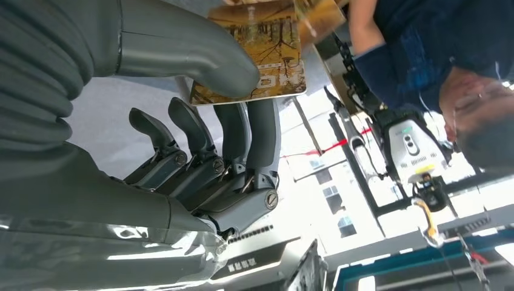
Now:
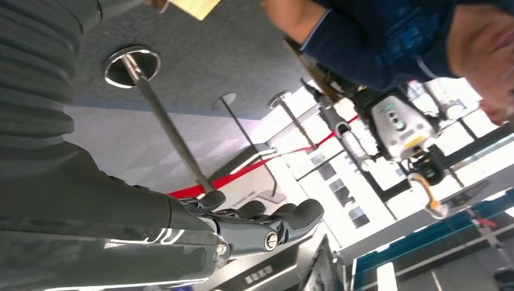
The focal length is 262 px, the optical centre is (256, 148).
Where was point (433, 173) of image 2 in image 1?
[435, 200]
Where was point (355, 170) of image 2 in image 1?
[351, 180]
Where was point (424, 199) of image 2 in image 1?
[423, 226]
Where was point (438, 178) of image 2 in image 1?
[439, 207]
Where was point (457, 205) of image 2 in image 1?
[452, 236]
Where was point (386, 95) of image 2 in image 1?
[405, 118]
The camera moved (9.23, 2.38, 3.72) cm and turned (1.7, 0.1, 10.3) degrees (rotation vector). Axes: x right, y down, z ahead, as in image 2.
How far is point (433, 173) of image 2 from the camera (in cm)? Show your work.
Match in image 1: (435, 200)
Lens distortion: small
Corrected for the turn = (435, 200) rotated by (-1.7, -0.1, -10.3) degrees = (442, 175)
Disparity in x = 442 - 433 = 9 px, too small to triangulate
Depth by eye: about 161.7 cm
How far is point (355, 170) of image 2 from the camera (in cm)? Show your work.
Match in image 1: (351, 180)
Lens distortion: small
Corrected for the turn = (351, 180) rotated by (-1.7, -0.1, -10.3) degrees = (356, 170)
Disparity in x = 356 - 355 = 1 px, too small to triangulate
Depth by eye: about 545.0 cm
